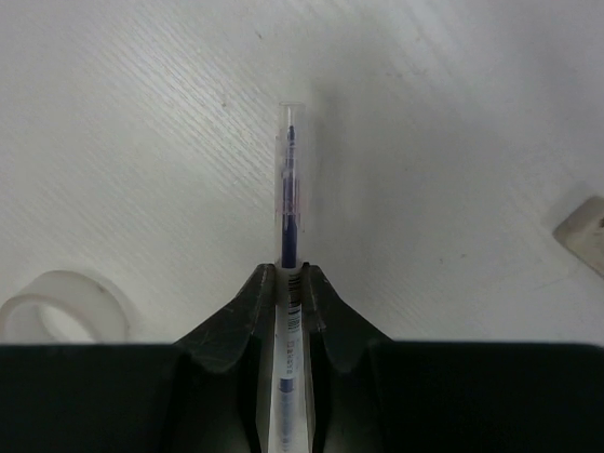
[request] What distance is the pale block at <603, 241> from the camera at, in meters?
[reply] Approximately 0.153 m.
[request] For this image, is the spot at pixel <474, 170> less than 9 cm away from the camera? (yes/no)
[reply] No.
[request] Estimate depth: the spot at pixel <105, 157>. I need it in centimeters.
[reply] It's roughly 16.0 cm from the lens.
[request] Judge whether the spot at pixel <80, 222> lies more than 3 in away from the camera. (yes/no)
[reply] Yes.
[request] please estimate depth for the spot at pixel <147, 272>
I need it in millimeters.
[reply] About 180 mm.
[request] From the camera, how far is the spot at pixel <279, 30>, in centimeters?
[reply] Roughly 13.8 cm from the viewpoint.
